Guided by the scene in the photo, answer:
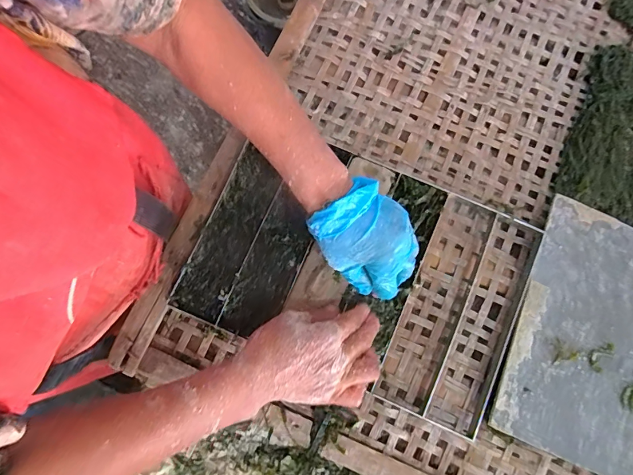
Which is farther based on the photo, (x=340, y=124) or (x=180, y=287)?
(x=340, y=124)

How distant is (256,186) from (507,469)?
42.6cm

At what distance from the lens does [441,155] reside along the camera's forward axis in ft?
1.662

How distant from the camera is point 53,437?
28.7 centimetres

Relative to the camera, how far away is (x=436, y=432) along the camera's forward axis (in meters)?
0.448

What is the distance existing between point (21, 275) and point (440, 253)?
404mm

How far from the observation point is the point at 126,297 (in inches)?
15.56

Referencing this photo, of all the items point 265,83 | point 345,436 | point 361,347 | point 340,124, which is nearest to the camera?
point 265,83

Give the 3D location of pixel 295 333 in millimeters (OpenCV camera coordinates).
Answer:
(-19, 87, 362)

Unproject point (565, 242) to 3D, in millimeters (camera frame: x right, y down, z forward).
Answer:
(288, 6, 463)

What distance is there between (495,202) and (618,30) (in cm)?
31.9

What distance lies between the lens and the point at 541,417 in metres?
0.424

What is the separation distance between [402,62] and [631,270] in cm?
37.9

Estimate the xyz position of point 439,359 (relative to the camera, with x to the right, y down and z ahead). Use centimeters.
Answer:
(14.0, 13.8, 45.6)

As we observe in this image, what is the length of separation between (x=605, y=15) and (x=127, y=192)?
660 mm

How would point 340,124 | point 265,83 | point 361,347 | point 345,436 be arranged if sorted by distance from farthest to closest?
point 340,124 → point 345,436 → point 361,347 → point 265,83

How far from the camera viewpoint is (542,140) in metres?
0.520

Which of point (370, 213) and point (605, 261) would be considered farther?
point (605, 261)

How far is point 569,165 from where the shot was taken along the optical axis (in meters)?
0.504

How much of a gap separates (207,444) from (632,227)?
0.562 metres

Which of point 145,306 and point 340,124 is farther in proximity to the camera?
point 340,124

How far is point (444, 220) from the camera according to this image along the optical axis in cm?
48.4

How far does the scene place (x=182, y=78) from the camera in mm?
343
